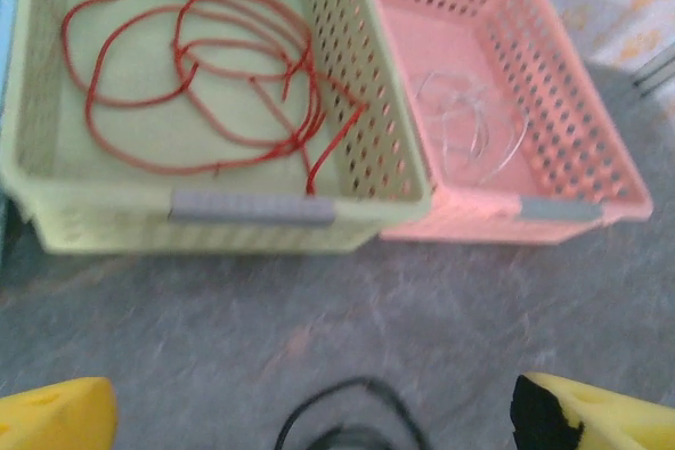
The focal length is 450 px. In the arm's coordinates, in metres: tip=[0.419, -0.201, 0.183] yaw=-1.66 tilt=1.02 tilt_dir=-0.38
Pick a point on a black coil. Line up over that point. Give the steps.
Black coil: at (356, 441)
Going straight down, the gripper lands at: (178, 445)
Gap right in the image ≈ 0.102 m
Gap up in the image ≈ 0.004 m
Image right, in the arm's axes = (cos(yaw), sin(yaw)) = (cos(-1.66), sin(-1.66)) = (-0.089, -0.996)
Image up, in the arm's axes = (-sin(yaw), cos(yaw)) = (0.996, -0.089)
Move = gap right × image right + gap up × image up = 0.102 × (-0.089, -0.996) + 0.004 × (0.996, -0.089) = (-0.005, -0.102) m
Target = tip + move = (0.419, -0.201) + (-0.005, -0.102) = (0.414, -0.303) m
Length of the move = √((-0.005)² + (-0.102)²) = 0.102 m
Lined up already (within 0.02 m)? 0.102 ≥ 0.02, so no
